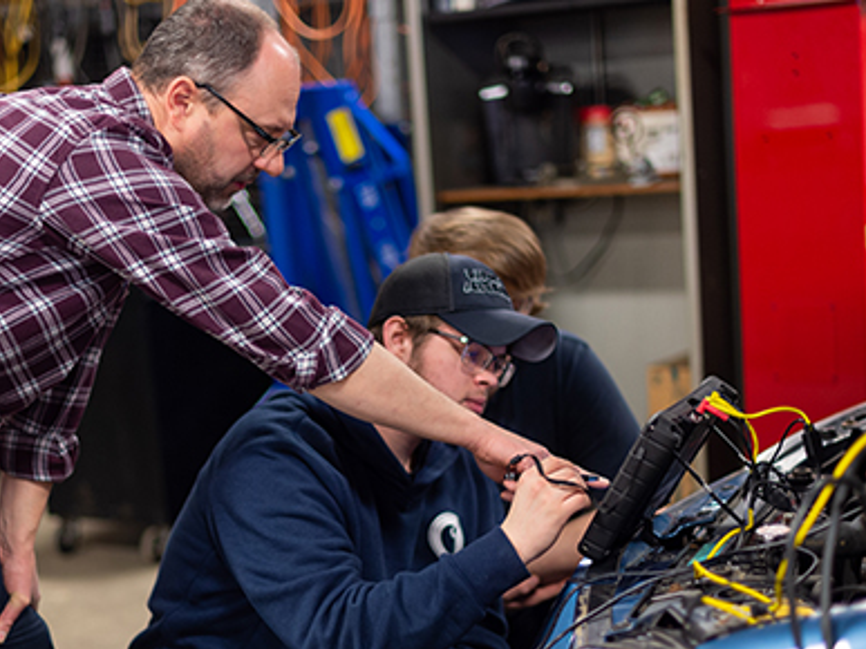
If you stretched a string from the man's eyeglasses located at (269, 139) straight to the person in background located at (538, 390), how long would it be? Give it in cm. 69.1 cm.
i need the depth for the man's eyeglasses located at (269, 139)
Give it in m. 2.523 m.
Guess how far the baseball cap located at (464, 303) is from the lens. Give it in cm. 249.7 cm.
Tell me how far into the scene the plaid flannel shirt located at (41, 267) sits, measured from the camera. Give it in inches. 95.8 in.
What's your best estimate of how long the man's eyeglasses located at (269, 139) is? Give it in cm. 14.9 cm.
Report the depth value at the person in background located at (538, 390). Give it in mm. 2981 mm.
